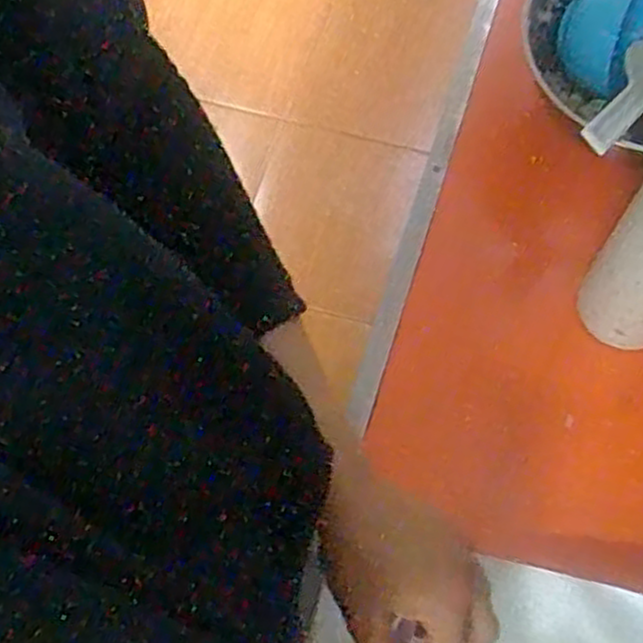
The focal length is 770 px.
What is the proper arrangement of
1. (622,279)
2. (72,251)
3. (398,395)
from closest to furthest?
1. (72,251)
2. (622,279)
3. (398,395)

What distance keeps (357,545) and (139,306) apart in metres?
0.149

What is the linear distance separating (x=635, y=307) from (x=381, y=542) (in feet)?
0.727

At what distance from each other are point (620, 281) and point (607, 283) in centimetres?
1.5

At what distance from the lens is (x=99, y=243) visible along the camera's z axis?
0.336 meters

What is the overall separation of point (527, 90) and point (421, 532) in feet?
1.569

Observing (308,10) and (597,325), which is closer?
(597,325)

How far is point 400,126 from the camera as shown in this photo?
1.605 m

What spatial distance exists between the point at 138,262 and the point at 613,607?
0.321m

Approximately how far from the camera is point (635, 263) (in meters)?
0.431

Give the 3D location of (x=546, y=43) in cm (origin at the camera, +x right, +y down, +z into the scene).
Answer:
(17.2, -21.2, 57.9)

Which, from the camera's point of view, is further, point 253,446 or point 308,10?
point 308,10

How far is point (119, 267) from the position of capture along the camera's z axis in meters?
0.342

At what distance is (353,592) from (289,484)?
0.195 feet

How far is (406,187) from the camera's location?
1.518 m

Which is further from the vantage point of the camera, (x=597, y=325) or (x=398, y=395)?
(x=398, y=395)

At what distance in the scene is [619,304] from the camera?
0.467m

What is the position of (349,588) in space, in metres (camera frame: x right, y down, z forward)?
(0.014, 0.126, 0.362)

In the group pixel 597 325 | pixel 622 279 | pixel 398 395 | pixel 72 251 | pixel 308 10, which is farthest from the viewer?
pixel 308 10

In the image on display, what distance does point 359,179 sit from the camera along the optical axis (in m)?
1.569

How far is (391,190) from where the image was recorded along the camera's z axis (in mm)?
1536

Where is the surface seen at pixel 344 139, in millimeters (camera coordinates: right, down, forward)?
(49, -373, 1594)

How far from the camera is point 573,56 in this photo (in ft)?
1.911
